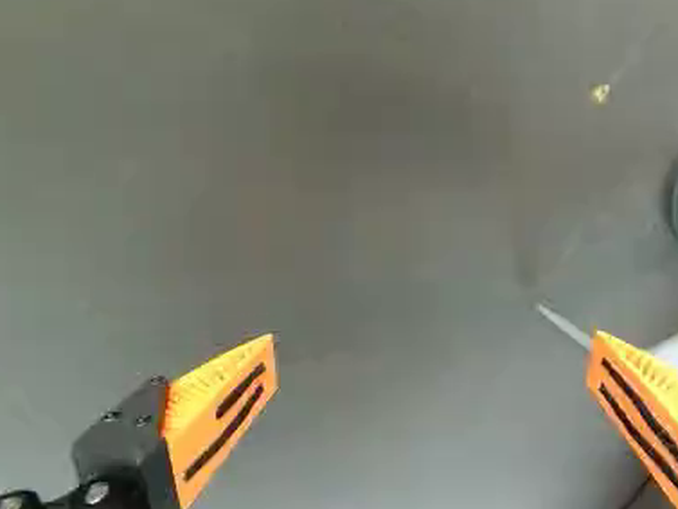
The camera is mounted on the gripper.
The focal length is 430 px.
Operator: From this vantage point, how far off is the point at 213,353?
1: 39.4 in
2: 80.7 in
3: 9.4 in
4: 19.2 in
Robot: 3: 9.4 in
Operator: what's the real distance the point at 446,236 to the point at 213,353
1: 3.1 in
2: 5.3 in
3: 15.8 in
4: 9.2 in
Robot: 2: 5.3 in
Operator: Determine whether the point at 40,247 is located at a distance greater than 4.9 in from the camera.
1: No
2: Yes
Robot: 2: Yes
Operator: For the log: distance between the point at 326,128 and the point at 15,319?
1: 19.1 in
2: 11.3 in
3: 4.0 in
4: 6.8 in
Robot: 4: 6.8 in
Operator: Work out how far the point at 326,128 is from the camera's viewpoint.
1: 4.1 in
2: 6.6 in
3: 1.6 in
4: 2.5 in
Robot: 2: 6.6 in
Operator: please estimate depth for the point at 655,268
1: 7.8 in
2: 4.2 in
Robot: 1: 7.8 in
